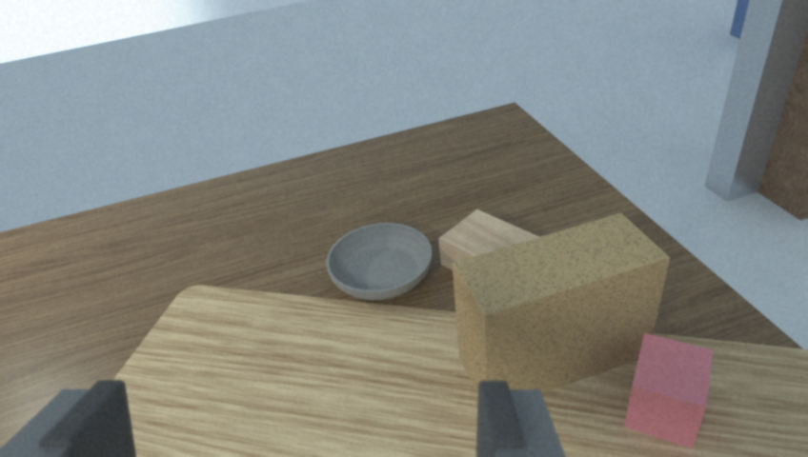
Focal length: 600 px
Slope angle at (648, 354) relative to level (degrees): 0 deg
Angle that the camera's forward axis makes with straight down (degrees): 53 deg
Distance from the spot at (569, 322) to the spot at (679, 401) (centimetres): 7.6 centimeters
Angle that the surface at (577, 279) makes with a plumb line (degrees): 89 deg
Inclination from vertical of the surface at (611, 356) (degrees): 0 deg
